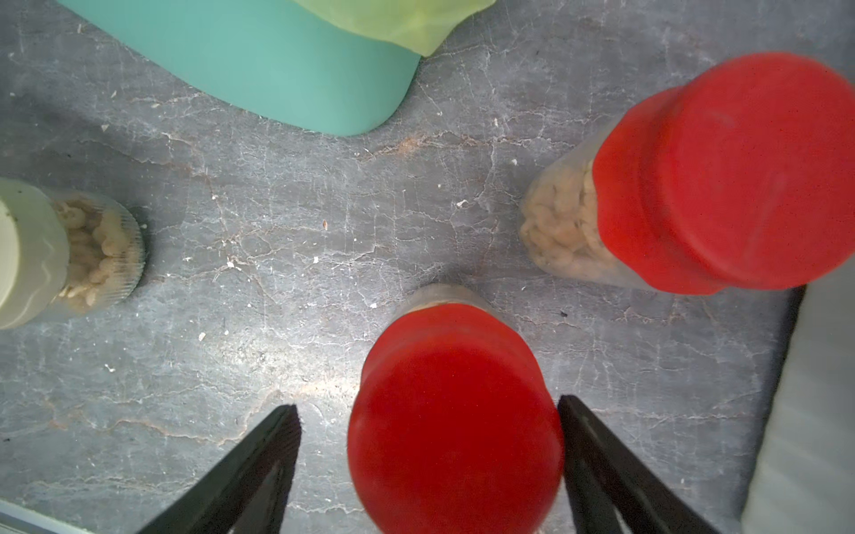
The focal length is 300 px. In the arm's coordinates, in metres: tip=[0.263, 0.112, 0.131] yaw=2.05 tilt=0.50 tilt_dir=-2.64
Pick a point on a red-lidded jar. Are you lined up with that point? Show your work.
Red-lidded jar: at (455, 442)
Where the gripper would land: (422, 429)
Error right in the picture ≈ 0.009 m
Error up in the picture ≈ 0.005 m, after correcting for the viewing angle (in raw pixels, the point is below the landing spot)
Picture right, in the arm's axes = (cos(yaw), sin(yaw)) = (cos(2.05), sin(2.05)) = (-0.461, 0.887)
Picture up, in the arm's axes = (-sin(yaw), cos(yaw)) = (-0.887, -0.461)
Move = error right · picture right + error up · picture up = 0.009 · (-0.461, 0.887) + 0.005 · (-0.887, -0.461) = (-0.009, 0.006) m
New position = tip + move = (0.263, 0.112) + (-0.009, 0.006) = (0.254, 0.118) m
Distance to move = √((-0.009)² + 0.006²) = 0.011 m
Lined up (within 0.02 m)? 0.011 < 0.02, so yes
